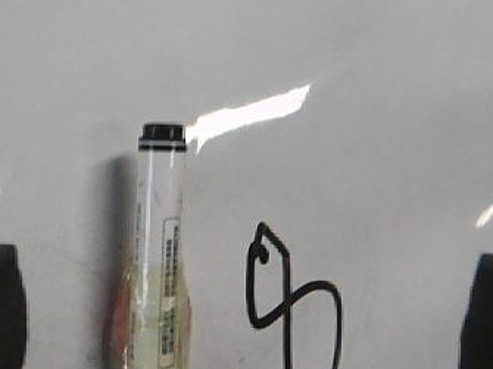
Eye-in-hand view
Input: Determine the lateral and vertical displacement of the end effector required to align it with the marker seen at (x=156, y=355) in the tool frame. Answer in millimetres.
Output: 25mm to the left, then 70mm down.
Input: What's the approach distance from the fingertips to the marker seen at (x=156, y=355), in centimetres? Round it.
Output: 7cm.
